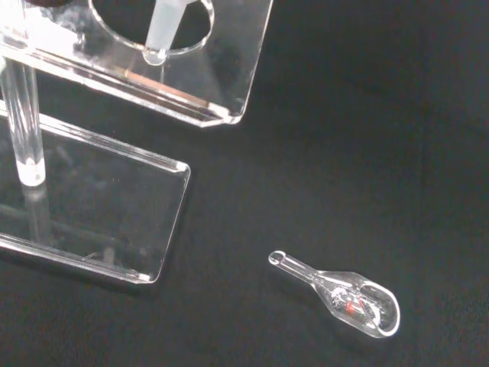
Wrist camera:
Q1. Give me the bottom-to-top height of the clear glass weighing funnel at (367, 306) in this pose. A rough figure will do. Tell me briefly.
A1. I'd say 2 centimeters.

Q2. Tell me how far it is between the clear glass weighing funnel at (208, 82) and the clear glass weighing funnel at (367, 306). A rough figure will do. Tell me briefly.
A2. Best guess: 25 centimeters.

